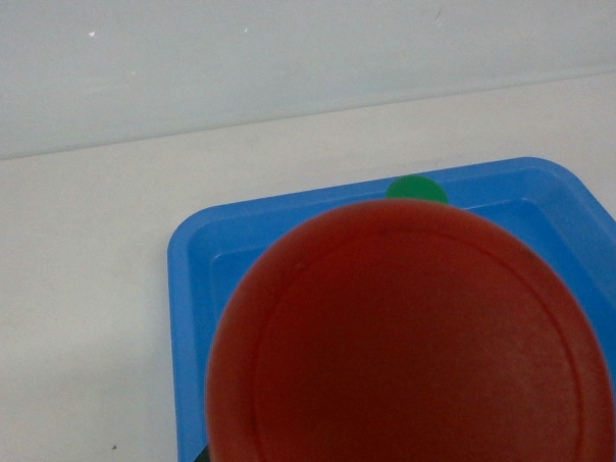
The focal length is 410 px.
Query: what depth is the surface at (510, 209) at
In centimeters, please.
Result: Depth: 34.9 centimeters.
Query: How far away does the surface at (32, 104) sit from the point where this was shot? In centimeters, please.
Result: Looks like 37.8 centimeters.
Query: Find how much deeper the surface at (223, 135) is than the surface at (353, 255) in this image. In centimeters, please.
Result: Looks like 33.0 centimeters.
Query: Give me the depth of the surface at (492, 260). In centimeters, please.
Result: Close to 7.5 centimeters.
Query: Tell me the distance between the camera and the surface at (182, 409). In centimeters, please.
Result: Its depth is about 21.6 centimeters.
